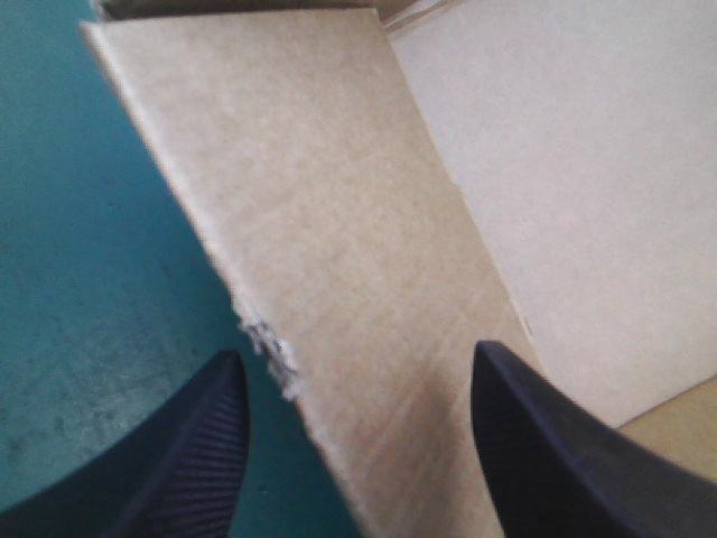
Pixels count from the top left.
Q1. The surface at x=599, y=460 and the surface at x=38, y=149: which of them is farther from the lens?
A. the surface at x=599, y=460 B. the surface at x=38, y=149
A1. B

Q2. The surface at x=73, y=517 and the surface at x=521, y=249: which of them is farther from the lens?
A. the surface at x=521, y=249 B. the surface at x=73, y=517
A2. A

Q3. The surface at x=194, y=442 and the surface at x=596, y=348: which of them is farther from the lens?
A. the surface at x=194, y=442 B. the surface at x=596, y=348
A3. B

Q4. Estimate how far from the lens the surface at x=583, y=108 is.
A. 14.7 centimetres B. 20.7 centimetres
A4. B

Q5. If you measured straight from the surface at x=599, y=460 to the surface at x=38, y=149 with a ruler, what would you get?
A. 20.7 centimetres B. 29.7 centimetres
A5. A

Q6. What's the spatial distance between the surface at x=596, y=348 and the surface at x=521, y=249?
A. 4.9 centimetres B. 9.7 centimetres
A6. A

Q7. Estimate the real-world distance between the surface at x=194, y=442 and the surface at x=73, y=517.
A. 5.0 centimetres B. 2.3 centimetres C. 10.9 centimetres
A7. B

